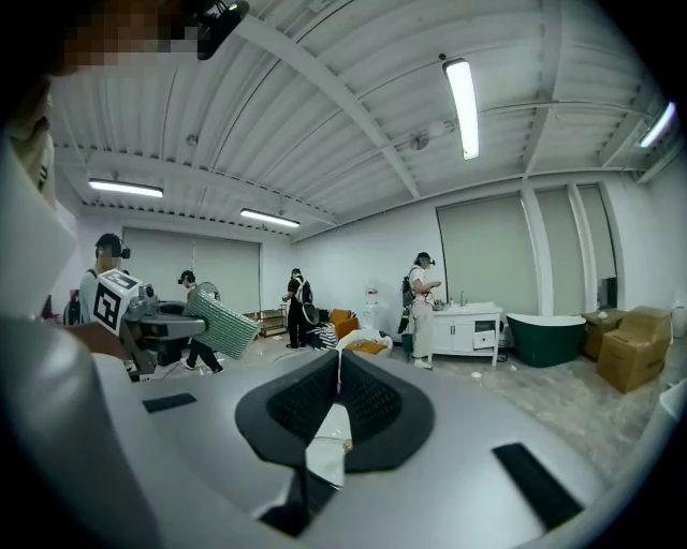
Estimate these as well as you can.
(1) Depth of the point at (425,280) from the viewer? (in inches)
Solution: From where the picture was taken, the point at (425,280) is about 85.5 in away.
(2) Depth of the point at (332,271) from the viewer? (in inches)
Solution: From where the picture was taken, the point at (332,271) is about 157.0 in away.
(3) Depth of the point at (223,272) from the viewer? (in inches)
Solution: From where the picture was taken, the point at (223,272) is about 139.0 in away.
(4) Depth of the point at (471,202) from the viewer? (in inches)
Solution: From where the picture was taken, the point at (471,202) is about 91.4 in away.
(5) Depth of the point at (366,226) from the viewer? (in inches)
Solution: From where the picture was taken, the point at (366,226) is about 139.1 in away.
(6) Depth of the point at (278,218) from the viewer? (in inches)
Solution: From where the picture was taken, the point at (278,218) is about 112.1 in away.
